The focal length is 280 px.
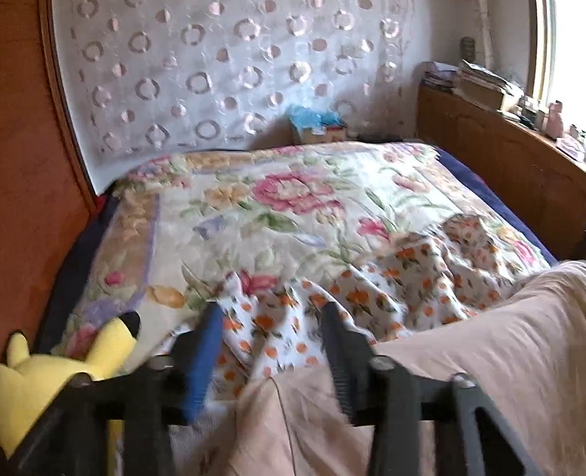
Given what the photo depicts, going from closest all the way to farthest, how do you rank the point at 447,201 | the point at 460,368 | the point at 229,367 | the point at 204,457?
the point at 204,457 → the point at 460,368 → the point at 229,367 → the point at 447,201

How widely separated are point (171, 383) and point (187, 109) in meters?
1.740

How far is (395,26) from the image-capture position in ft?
4.542

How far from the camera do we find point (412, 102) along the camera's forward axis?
1.754 meters

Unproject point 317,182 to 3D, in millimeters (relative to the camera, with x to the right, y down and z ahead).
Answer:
(81, -184, 931)

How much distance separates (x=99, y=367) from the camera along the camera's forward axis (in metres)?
0.294

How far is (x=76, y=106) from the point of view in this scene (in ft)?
4.071

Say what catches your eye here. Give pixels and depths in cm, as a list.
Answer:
- yellow plush toy [49,373]: 20.7 cm

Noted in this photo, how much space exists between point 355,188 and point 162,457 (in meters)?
0.920

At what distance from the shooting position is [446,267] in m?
0.536

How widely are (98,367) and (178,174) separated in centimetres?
76.4

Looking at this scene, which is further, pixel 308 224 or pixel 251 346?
pixel 308 224

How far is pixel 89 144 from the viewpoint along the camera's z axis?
4.663 feet

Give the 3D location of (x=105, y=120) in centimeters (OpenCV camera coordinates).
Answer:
(-114.0, -74.3, 136.7)

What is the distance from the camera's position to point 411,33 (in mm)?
1429

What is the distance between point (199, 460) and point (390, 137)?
79.00 inches

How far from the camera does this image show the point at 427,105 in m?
1.709

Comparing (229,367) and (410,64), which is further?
(410,64)
